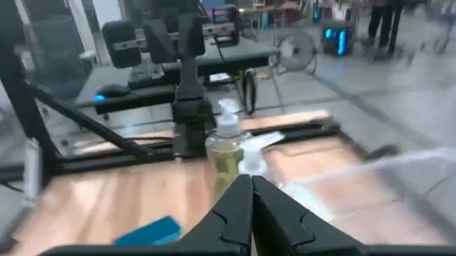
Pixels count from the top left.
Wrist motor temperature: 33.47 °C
if the hand moves 9 cm straight ahead, does it still fall short of the bottle located at (228, 145)
Reply YES or NO.
Answer: YES
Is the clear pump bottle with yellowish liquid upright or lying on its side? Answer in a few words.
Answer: Standing upright
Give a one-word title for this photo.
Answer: Workbench
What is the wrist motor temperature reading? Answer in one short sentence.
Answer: The wrist motor temperature is 33.47 °C.
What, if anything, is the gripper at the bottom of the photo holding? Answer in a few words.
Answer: Nothing visible
